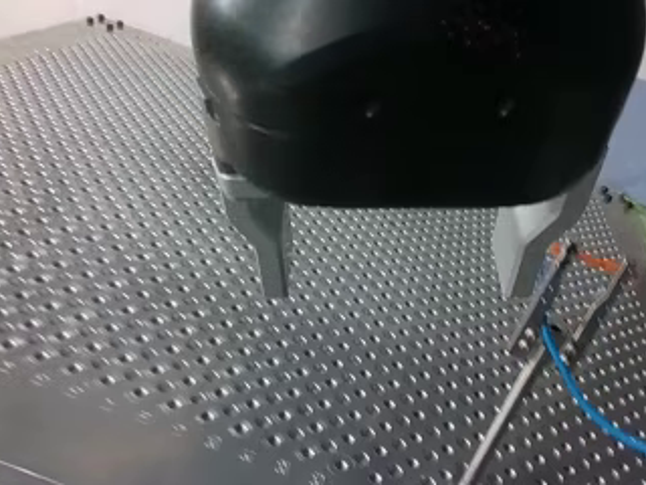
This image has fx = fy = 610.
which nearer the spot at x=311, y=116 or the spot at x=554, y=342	The spot at x=311, y=116.
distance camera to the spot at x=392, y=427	37.4 centimeters.
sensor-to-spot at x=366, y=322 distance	45.9 centimeters.
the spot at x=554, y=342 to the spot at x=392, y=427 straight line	13.2 centimeters.
